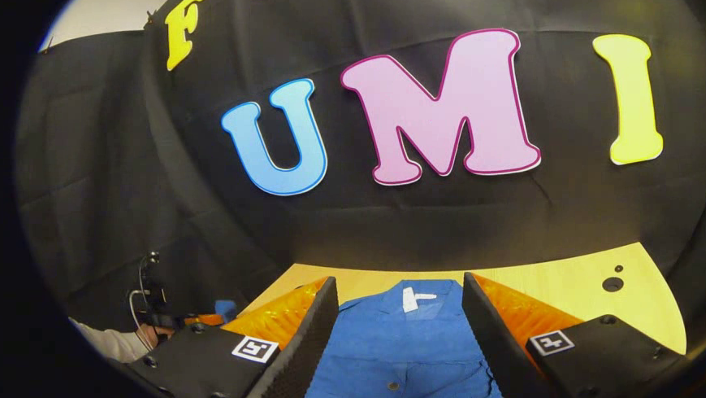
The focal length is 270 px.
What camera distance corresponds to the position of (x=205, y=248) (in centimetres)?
91.7

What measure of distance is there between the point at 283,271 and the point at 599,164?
1.074 metres

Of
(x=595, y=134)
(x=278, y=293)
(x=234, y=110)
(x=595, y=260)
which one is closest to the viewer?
(x=595, y=134)

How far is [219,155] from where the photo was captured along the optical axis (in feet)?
2.530

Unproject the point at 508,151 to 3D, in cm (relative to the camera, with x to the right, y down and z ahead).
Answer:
(29.7, -9.8, 42.6)

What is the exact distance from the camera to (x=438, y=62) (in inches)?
15.82

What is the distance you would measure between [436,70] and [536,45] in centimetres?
20.6

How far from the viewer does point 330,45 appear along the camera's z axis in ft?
1.555

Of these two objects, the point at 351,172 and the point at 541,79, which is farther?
the point at 351,172

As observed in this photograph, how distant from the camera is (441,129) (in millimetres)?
464

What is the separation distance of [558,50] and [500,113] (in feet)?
0.635

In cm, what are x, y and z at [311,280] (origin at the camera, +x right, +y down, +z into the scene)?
(-14.4, 30.7, 82.7)

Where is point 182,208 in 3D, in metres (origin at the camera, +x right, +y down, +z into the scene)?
(-0.648, 0.062, 0.830)

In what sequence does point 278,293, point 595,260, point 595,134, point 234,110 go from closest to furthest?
point 595,134 < point 595,260 < point 234,110 < point 278,293

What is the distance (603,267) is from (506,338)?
2.160ft

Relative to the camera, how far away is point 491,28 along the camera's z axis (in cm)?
32.3

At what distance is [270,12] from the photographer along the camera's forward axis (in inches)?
18.57

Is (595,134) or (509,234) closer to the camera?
(595,134)

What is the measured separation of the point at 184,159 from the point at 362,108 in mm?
717

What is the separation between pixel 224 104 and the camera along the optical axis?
2.155 feet

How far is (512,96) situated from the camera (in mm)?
369

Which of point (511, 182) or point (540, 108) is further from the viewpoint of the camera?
point (511, 182)

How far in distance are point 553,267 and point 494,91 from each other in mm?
515
